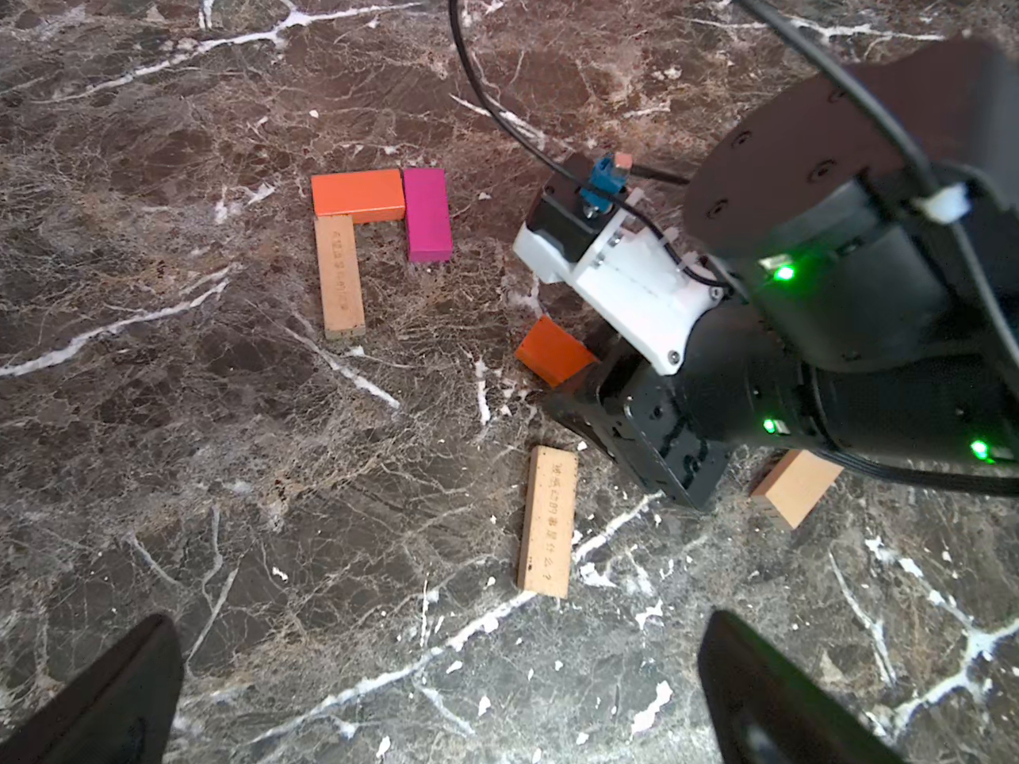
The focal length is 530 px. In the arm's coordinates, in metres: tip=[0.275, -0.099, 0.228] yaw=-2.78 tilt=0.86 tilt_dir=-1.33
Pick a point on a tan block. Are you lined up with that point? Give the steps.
Tan block: pixel (339, 275)
Spot straight below the gripper: (379, 593)
Gap right in the image: about -0.031 m
Gap up in the image: about 0.171 m
Image right, in the arm's axes = (cos(yaw), sin(yaw)) = (cos(-2.78), sin(-2.78)) = (-0.935, -0.354)
Image up, in the arm's axes = (-sin(yaw), cos(yaw)) = (0.354, -0.935)
Move = gap right * image right + gap up * image up = -0.031 * (-0.935, -0.354) + 0.171 * (0.354, -0.935) = (0.090, -0.149) m
New position = tip + move = (0.275, -0.099) + (0.090, -0.149) = (0.365, -0.248) m
Distance to move = sqrt(0.090^2 + (-0.149)^2) = 0.174 m
Lined up (within 0.02 m)? 0.174 >= 0.02, so no
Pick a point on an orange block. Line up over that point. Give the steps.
Orange block: pixel (358, 195)
Spot straight below the gripper: (379, 593)
Gap right in the image: about -0.022 m
Gap up in the image: about 0.227 m
Image right, in the arm's axes = (cos(yaw), sin(yaw)) = (cos(-2.78), sin(-2.78)) = (-0.935, -0.354)
Image up, in the arm's axes = (-sin(yaw), cos(yaw)) = (0.354, -0.935)
Move = gap right * image right + gap up * image up = -0.022 * (-0.935, -0.354) + 0.227 * (0.354, -0.935) = (0.101, -0.204) m
New position = tip + move = (0.275, -0.099) + (0.101, -0.204) = (0.376, -0.303) m
Distance to move = sqrt(0.101^2 + (-0.204)^2) = 0.228 m
Already lined up (within 0.02 m)? 0.228 >= 0.02, so no
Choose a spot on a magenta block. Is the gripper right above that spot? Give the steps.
Magenta block: pixel (426, 213)
Spot straight below the gripper: (379, 593)
Gap right in the image: about 0.024 m
Gap up in the image: about 0.218 m
Image right, in the arm's axes = (cos(yaw), sin(yaw)) = (cos(-2.78), sin(-2.78)) = (-0.935, -0.354)
Image up, in the arm's axes = (-sin(yaw), cos(yaw)) = (0.354, -0.935)
Move = gap right * image right + gap up * image up = 0.024 * (-0.935, -0.354) + 0.218 * (0.354, -0.935) = (0.055, -0.212) m
New position = tip + move = (0.275, -0.099) + (0.055, -0.212) = (0.330, -0.311) m
Distance to move = sqrt(0.055^2 + (-0.212)^2) = 0.219 m
Lined up (within 0.02 m)? 0.219 >= 0.02, so no
